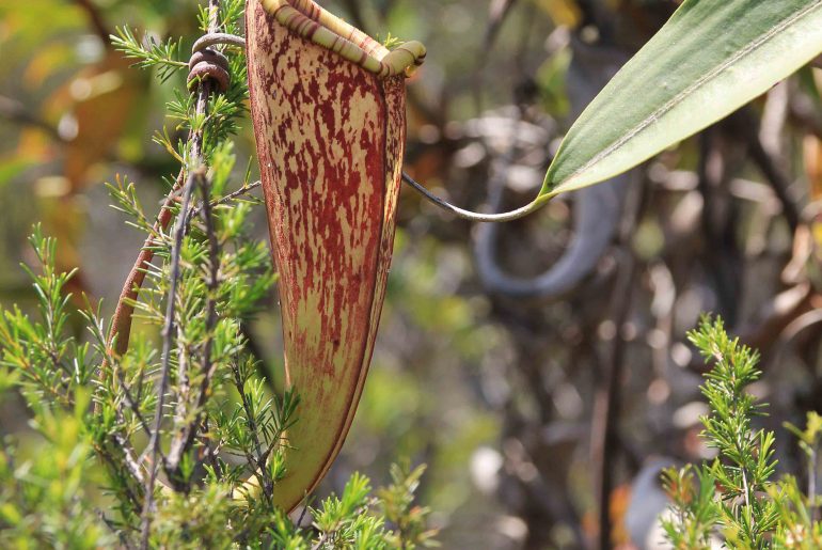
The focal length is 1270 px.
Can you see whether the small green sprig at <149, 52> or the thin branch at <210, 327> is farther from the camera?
the small green sprig

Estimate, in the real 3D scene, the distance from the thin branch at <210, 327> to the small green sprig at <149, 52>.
0.129m

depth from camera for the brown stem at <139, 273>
0.439m

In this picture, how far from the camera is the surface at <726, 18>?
0.437m

